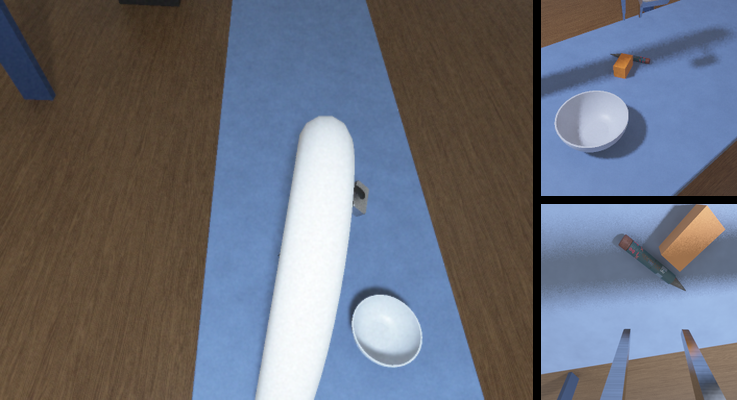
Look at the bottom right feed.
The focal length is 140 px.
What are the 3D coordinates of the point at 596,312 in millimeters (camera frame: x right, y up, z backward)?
(-81, -19, -278)

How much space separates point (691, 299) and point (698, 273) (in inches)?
1.99

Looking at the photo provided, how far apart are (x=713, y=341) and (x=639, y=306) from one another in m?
0.193

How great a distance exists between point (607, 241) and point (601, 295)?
3.61 inches

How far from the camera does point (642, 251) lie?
7.64 inches

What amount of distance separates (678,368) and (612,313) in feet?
5.641

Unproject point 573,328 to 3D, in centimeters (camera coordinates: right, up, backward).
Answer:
(-13.8, -5.7, -30.7)

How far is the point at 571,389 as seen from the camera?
5.694 feet

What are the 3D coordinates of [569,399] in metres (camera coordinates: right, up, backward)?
(-0.794, -1.112, -1.675)

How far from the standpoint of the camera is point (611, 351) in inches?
13.79

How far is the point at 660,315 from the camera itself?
279 millimetres

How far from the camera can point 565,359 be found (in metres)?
0.374

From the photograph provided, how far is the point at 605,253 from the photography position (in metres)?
0.212

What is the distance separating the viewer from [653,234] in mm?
195

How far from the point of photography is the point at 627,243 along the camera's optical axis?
0.187 meters

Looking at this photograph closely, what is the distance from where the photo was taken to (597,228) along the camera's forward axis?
193mm
